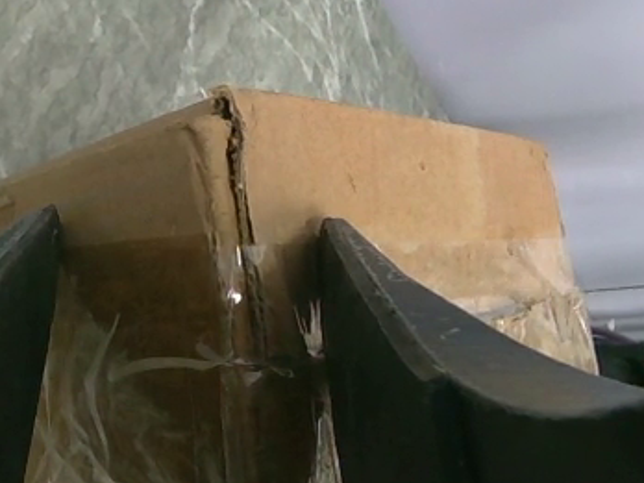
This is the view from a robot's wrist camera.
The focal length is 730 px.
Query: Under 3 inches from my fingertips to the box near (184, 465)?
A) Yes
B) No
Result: A
